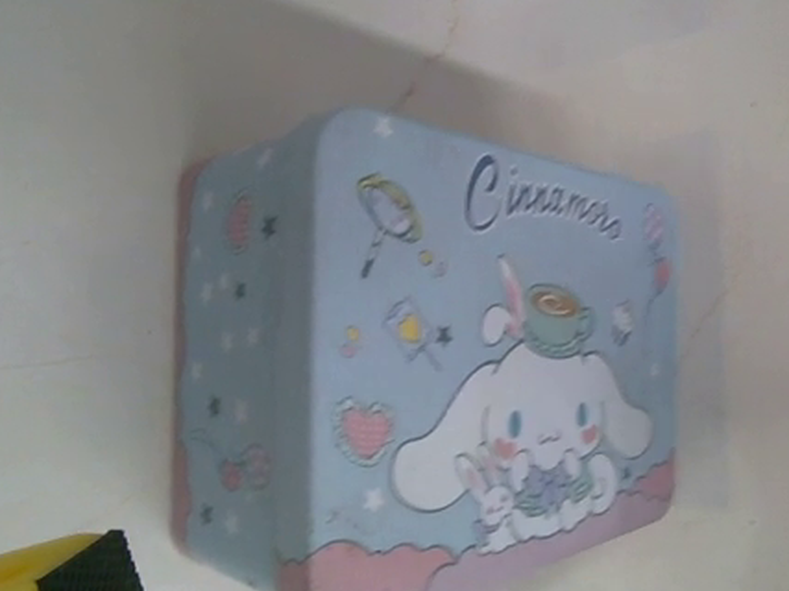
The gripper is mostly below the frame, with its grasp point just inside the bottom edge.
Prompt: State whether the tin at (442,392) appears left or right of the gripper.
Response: left

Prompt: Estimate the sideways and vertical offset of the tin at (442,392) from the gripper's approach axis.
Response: left: 0.5 inches / down: 1.4 inches

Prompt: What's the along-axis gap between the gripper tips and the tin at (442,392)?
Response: approx. 3.8 inches

